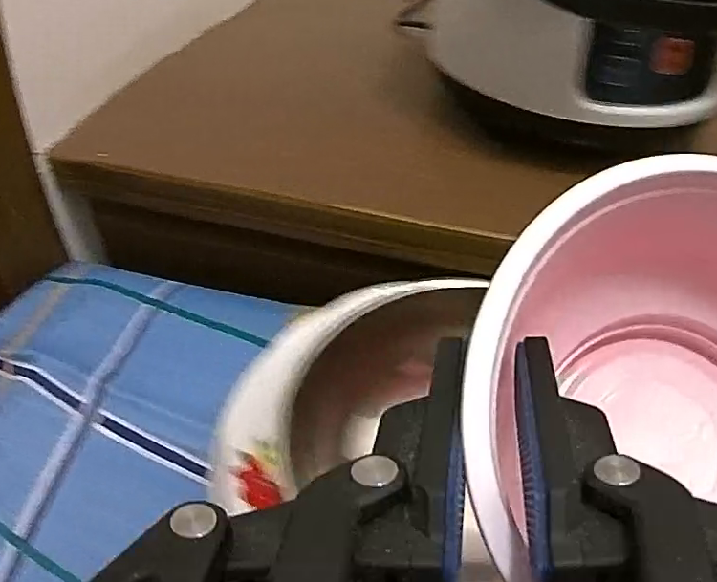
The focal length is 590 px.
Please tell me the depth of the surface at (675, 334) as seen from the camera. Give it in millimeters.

Around 147 mm.

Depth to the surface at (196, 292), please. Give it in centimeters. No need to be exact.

Approximately 33 cm.

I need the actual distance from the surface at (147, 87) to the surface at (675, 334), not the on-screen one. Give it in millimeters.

Close to 416 mm.

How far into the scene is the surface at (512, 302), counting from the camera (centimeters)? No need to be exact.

11 cm or so.

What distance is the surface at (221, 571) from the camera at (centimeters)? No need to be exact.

The camera is 7 cm from the surface at (221, 571).

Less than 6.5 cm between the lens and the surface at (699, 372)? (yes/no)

no

